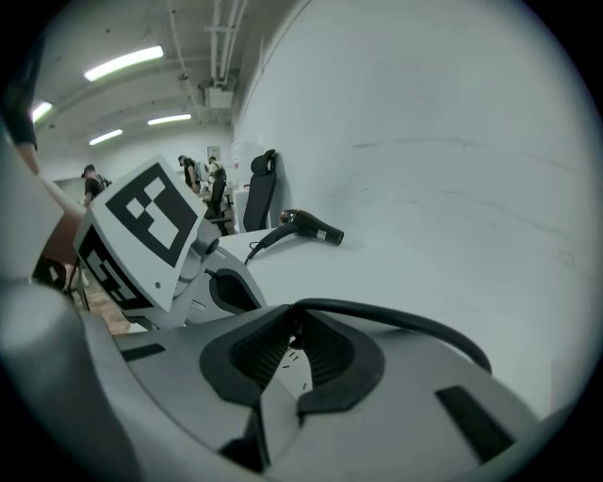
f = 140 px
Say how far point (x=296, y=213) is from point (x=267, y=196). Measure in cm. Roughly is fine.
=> about 48 centimetres
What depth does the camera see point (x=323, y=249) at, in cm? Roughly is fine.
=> about 43 centimetres
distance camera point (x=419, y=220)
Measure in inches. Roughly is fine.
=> about 11 inches
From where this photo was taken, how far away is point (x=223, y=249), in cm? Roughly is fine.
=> about 15 centimetres
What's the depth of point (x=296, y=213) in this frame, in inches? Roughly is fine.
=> about 20 inches
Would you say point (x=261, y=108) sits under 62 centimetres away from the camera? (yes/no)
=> no
